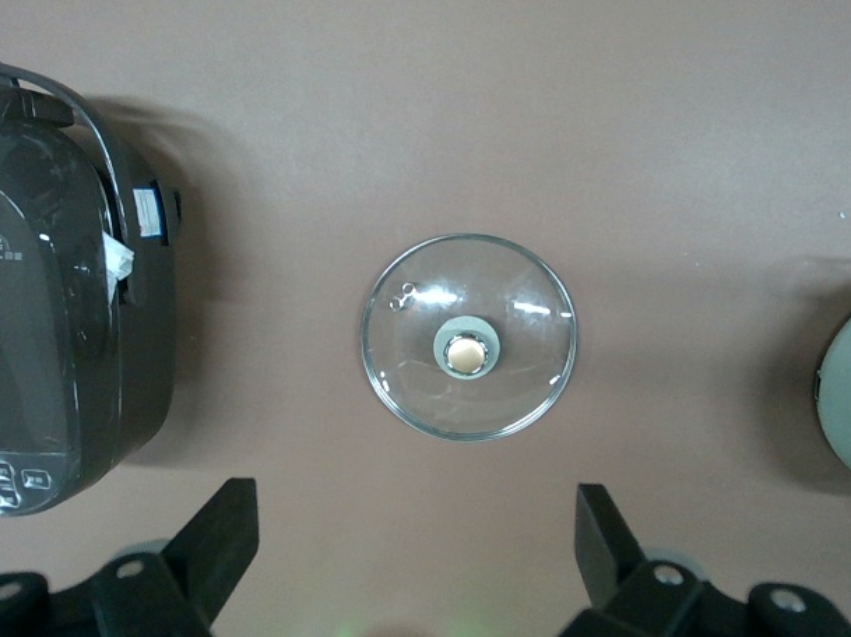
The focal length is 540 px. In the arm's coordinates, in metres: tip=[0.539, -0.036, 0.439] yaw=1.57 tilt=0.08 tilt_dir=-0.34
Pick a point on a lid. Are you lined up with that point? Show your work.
Lid: pixel (470, 323)
Where the gripper would land: (453, 299)
Gap right in the picture ≈ 0.018 m
Gap up in the picture ≈ -0.022 m
Picture right, in the arm's axes = (cos(yaw), sin(yaw)) = (cos(1.57), sin(1.57)) = (0.001, 1.000)
Picture up, in the arm's axes = (-sin(yaw), cos(yaw)) = (-1.000, 0.001)
Move = gap right · picture right + gap up · picture up = 0.018 · (0.001, 1.000) + (-0.022) · (-1.000, 0.001) = (0.022, 0.018) m
Target = tip + move = (0.539, -0.036) + (0.022, 0.018) = (0.561, -0.018) m
Length of the move = √(0.022² + 0.018²) = 0.028 m
Lined up (within 0.02 m)? 0.028 ≥ 0.02, so no
